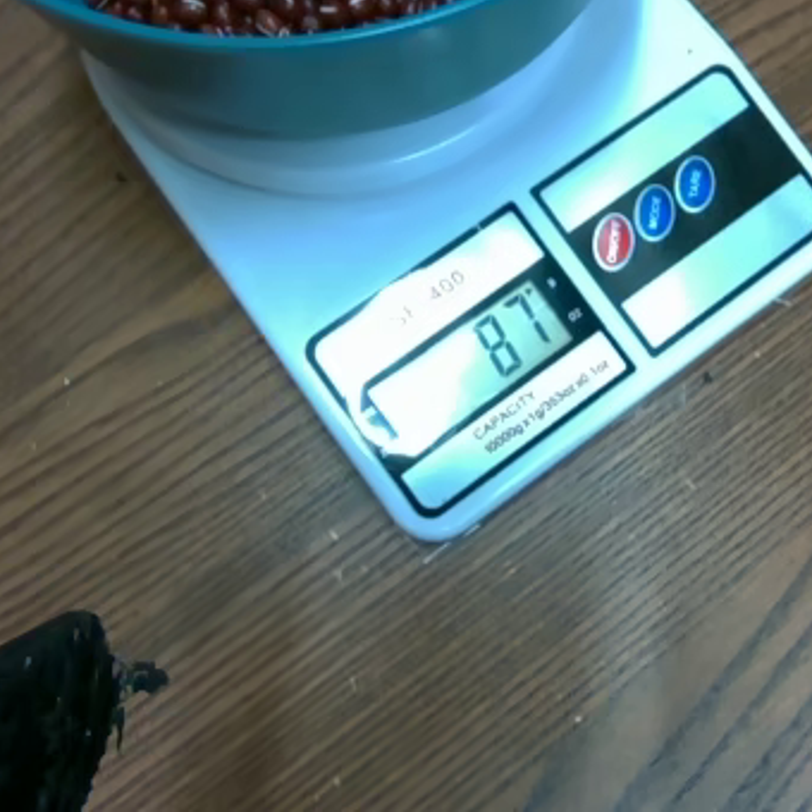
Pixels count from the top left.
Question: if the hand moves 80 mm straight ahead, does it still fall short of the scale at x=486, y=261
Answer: yes

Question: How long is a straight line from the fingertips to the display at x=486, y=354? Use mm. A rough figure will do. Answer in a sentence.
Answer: That's about 114 mm.

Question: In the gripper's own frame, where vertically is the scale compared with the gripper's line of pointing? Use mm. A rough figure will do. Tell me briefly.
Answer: Approximately 11 mm up.

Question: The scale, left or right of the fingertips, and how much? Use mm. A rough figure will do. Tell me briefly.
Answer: Something like 3 mm left.

